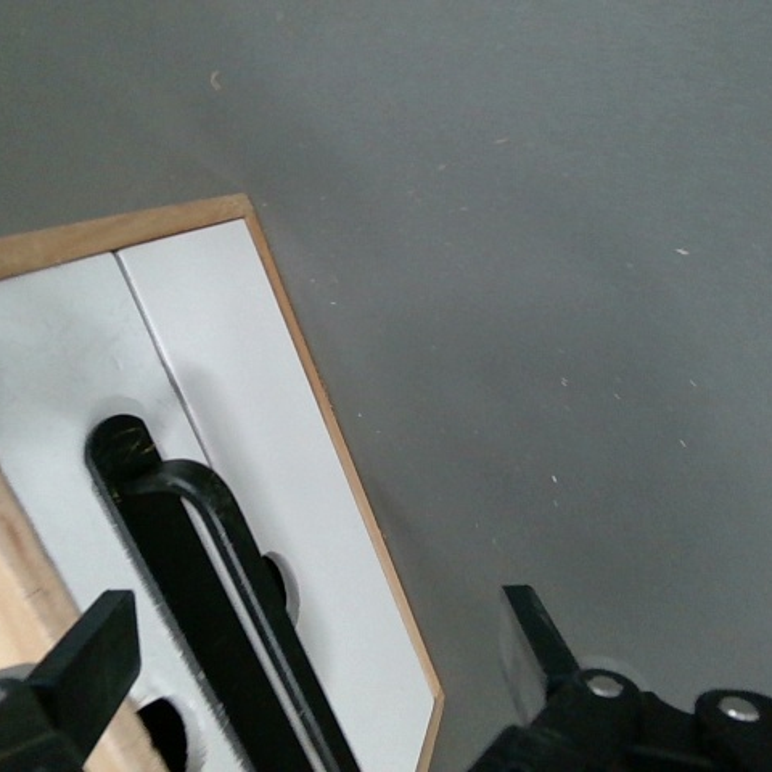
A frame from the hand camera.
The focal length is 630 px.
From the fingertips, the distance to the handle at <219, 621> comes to 73 mm.
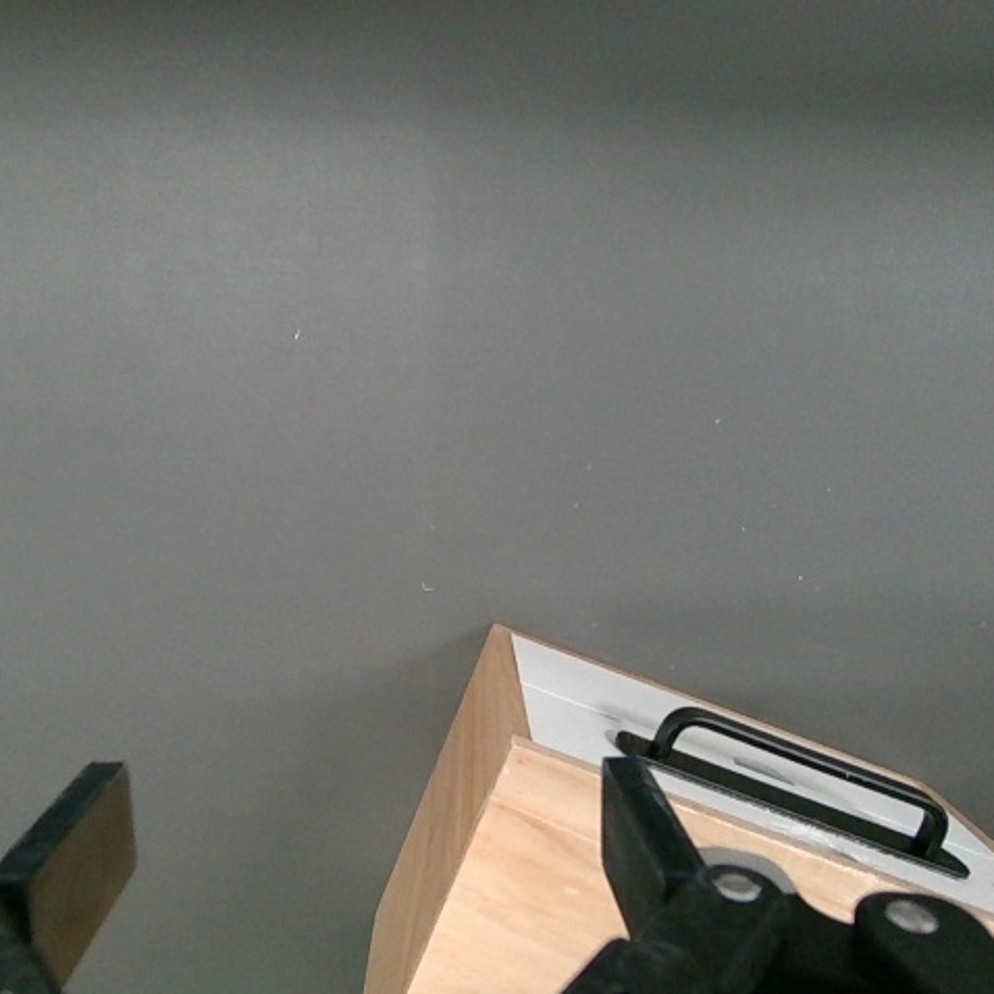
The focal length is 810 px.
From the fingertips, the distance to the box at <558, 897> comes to 281 mm.
